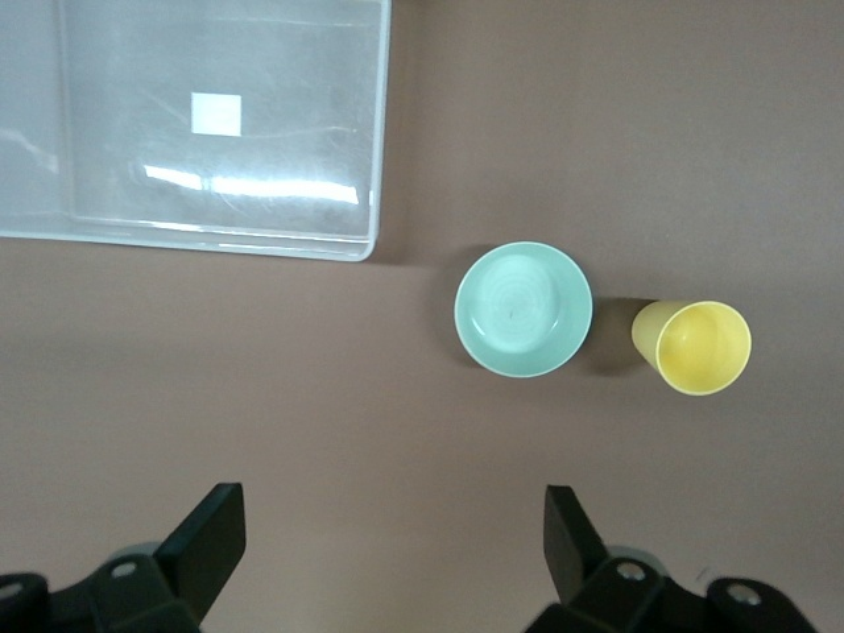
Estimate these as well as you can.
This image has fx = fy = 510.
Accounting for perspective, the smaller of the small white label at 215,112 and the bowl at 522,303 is the small white label.
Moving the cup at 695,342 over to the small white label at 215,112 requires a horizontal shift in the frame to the left.
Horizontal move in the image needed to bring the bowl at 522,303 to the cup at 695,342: right.
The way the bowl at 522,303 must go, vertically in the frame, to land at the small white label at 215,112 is up.
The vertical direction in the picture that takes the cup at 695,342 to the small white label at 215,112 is up.
